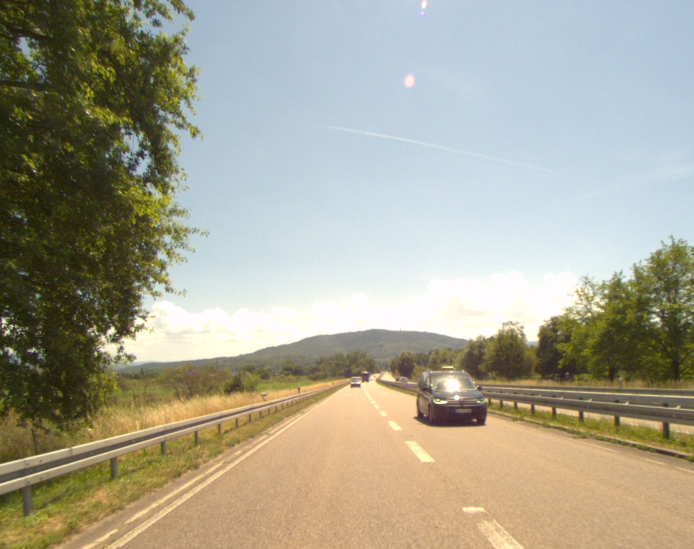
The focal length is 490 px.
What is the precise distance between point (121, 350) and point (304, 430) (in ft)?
20.4

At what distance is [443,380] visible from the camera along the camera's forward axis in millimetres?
19345

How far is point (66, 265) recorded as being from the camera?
9.73 metres

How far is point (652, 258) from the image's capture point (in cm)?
3978

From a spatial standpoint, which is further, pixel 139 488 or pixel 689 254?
pixel 689 254

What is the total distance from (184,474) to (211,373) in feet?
157

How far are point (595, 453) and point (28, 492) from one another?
32.3ft

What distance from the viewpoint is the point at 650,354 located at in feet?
140

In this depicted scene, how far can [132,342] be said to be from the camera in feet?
40.2

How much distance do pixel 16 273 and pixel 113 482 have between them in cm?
329

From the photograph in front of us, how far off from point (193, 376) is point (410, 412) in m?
33.7

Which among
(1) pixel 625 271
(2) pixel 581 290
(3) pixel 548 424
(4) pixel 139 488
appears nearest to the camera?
(4) pixel 139 488

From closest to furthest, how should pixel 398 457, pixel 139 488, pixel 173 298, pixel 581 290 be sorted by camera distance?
pixel 139 488
pixel 398 457
pixel 173 298
pixel 581 290

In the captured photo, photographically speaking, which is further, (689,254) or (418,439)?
(689,254)

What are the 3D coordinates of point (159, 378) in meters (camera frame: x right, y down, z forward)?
(-20.18, 11.22, 51.92)

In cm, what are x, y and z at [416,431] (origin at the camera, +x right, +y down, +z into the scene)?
(210, 477, 1438)

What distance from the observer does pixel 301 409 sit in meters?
25.9

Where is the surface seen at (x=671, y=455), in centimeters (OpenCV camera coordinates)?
(618, 340, 879)

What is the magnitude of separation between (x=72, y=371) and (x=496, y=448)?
31.7 ft

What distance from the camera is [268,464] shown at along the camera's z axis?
9.35 meters

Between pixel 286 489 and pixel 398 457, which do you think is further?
pixel 398 457

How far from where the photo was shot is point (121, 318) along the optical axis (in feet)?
37.6

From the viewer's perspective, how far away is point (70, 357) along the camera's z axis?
11423mm
